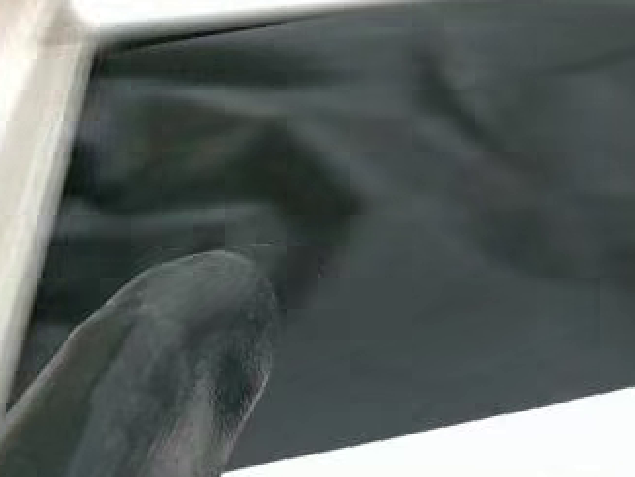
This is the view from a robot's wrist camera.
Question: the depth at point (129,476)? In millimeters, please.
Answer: 64

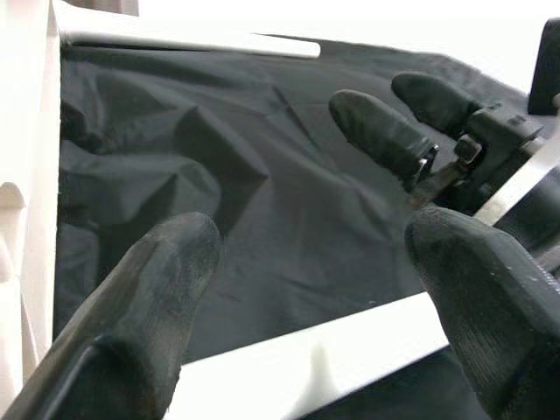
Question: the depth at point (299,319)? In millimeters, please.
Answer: 203

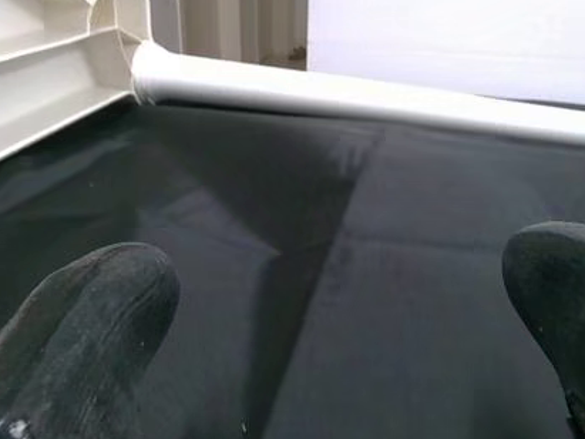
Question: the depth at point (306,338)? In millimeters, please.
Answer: 205

